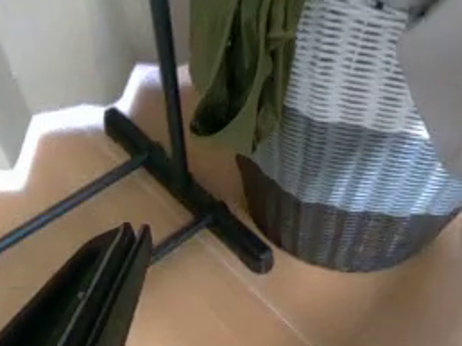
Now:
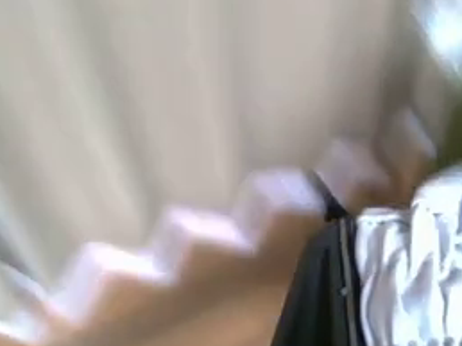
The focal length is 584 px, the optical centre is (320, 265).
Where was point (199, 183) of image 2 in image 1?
out of view
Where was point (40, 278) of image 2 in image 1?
out of view
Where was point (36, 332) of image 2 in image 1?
out of view
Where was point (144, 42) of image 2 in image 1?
out of view
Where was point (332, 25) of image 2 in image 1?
out of view
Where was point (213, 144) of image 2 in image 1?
out of view
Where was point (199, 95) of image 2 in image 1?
out of view
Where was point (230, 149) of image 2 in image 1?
out of view
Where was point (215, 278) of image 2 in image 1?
out of view
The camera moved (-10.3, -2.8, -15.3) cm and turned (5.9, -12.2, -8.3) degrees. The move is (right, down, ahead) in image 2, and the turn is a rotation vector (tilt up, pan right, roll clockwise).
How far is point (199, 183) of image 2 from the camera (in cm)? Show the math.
Same point in image 1: out of view, so can't triangulate
Estimated depth ≈ 112.0 cm
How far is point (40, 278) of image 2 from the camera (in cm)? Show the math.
Same point in image 1: out of view, so can't triangulate
Estimated depth ≈ 104.2 cm
